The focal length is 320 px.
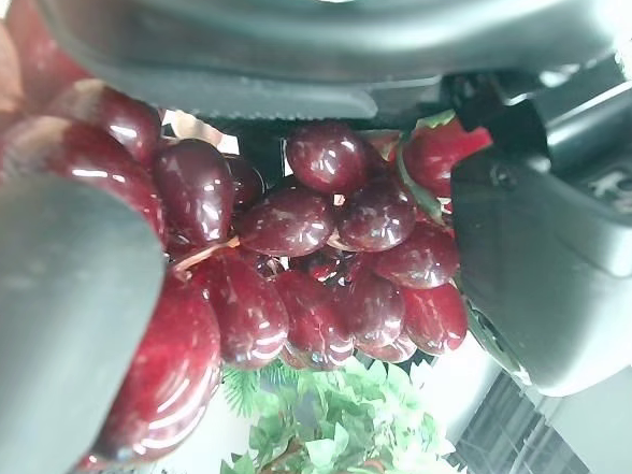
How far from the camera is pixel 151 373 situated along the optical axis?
65 millimetres

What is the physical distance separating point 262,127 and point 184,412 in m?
0.08

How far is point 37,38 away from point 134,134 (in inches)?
1.04

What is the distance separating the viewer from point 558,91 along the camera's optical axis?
0.163 ft

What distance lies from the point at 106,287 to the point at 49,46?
52mm

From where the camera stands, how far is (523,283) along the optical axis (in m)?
0.07

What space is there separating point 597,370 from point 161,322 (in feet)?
0.30

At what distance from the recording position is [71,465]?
50mm

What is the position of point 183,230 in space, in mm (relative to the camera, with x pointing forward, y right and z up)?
(83, -33, 2)

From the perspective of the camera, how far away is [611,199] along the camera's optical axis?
0.05 metres

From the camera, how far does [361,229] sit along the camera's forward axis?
0.291 ft

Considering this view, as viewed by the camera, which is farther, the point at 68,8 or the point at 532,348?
the point at 532,348

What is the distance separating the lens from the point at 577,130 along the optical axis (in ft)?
0.17

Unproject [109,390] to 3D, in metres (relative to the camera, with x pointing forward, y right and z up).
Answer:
(0.052, -0.032, -0.024)

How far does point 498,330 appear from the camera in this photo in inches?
3.40

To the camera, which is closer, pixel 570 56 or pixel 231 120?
pixel 570 56

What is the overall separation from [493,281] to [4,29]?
118 mm

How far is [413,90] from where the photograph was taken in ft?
0.22

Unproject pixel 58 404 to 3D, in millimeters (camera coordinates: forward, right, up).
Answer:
(45, -35, -23)

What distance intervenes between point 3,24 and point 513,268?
0.381 ft
